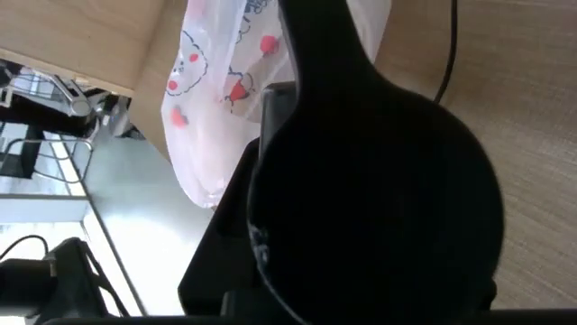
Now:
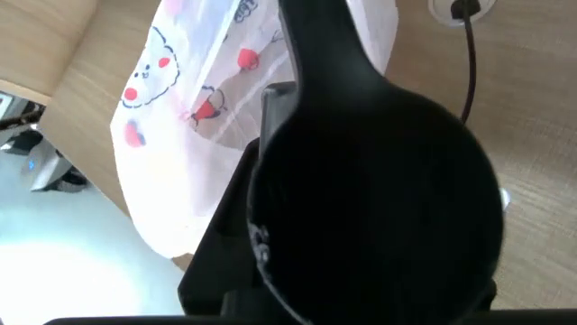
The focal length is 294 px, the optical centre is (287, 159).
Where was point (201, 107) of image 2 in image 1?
[233, 90]
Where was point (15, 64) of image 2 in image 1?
[109, 68]
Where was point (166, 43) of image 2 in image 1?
[193, 42]
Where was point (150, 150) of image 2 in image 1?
[192, 128]
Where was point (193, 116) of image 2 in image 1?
[227, 97]
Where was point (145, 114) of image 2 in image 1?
[186, 100]
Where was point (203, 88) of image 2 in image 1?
[231, 74]
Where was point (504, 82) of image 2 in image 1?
[493, 43]
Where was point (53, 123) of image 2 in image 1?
[137, 111]
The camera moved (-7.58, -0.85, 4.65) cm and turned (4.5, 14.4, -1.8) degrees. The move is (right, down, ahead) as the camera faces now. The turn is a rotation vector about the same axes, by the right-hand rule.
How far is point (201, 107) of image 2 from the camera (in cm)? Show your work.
In image 1: (233, 90)
Lens distortion: small
Corrected for the turn = (233, 90) rotated by (-4.5, -14.4, 1.8) degrees = (155, 107)
Parallax in x = 155 - 201 = -46 px
Pixels from centre = 155 - 287 = -132 px
Depth = (focal length * move right - pixels from centre * move ahead) / parallax = (294 * (-7.58) - (-132) * 4.65) / (-46) = (-2228.52 - (-613.8)) / (-46) = -1614.72 / (-46) = 35.1 cm
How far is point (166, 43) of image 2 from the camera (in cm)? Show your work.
In image 1: (193, 42)
Lens distortion: small
Corrected for the turn = (193, 42) rotated by (-4.5, -14.4, 1.8) degrees = (111, 52)
Parallax in x = 111 - 166 = -55 px
Pixels from centre = 111 - 287 = -176 px
Depth = (focal length * move right - pixels from centre * move ahead) / parallax = (294 * (-7.58) - (-176) * 4.65) / (-55) = (-2228.52 - (-818.4)) / (-55) = -1410.12 / (-55) = 25.6 cm
